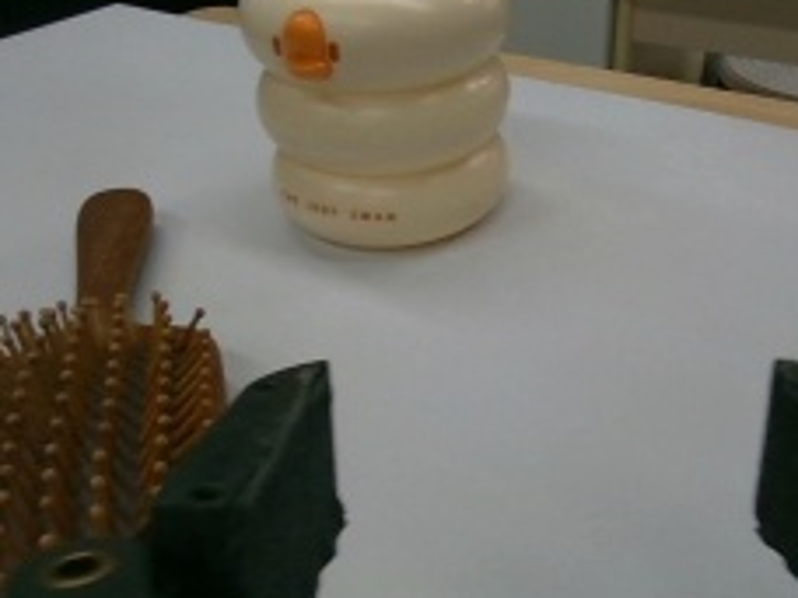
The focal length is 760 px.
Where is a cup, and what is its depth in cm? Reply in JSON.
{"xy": [379, 96], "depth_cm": 27.4}
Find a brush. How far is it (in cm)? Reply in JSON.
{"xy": [26, 456], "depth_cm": 18.6}
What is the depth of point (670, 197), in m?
0.346
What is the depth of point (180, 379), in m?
0.216
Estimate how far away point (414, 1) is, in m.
0.259
